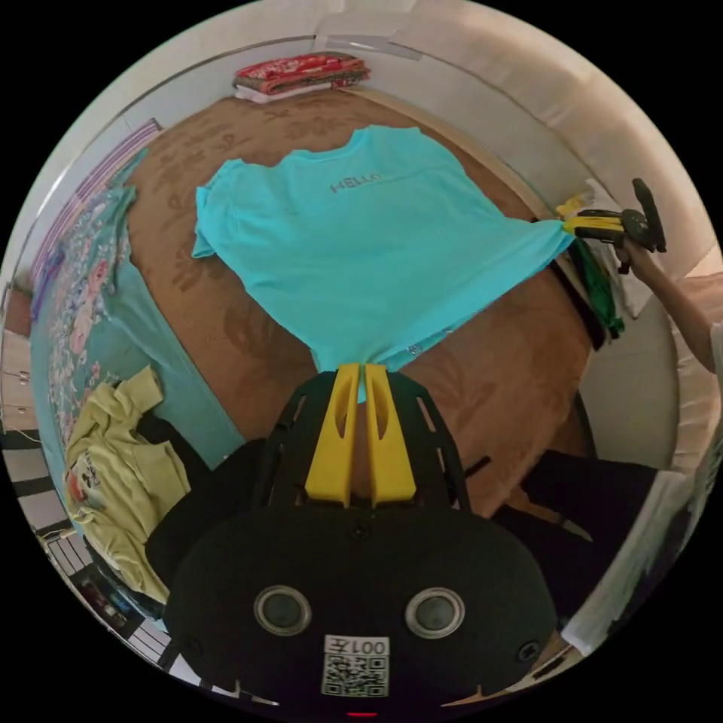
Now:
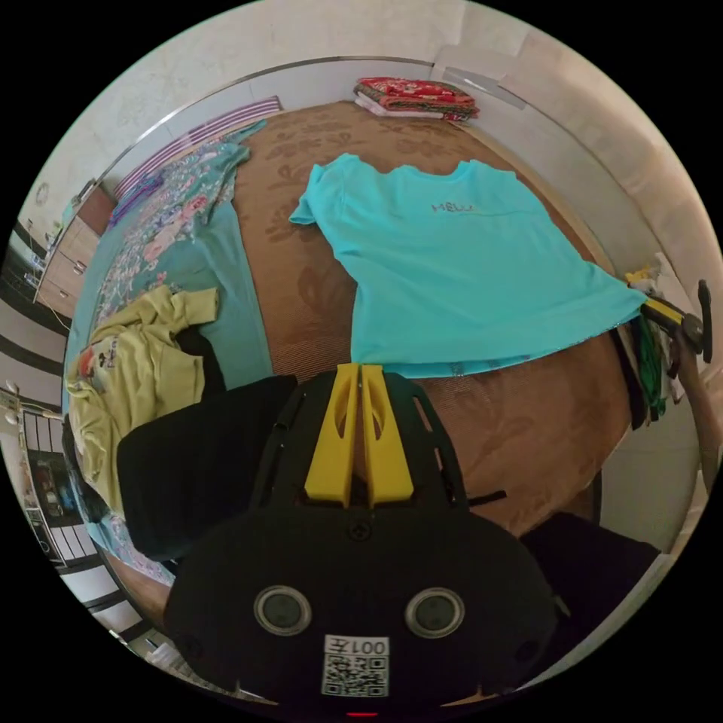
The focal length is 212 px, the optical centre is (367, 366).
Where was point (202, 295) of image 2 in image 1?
[141, 378]
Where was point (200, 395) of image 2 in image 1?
[187, 481]
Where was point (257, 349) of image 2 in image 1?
[215, 415]
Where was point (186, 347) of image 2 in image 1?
[151, 437]
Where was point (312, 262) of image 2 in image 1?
[231, 301]
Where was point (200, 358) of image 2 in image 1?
[168, 443]
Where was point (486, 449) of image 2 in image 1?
[460, 425]
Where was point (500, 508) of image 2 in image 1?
[489, 473]
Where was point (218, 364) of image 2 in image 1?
[188, 443]
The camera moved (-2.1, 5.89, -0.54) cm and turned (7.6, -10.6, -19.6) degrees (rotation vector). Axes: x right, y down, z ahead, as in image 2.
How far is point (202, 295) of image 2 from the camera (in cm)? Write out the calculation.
In image 1: (141, 378)
Lens distortion: too large to triangulate
Depth by eye ~ 28.0 cm
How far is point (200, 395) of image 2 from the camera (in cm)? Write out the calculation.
In image 1: (187, 481)
Lens distortion: too large to triangulate
Depth by eye ~ 24.8 cm
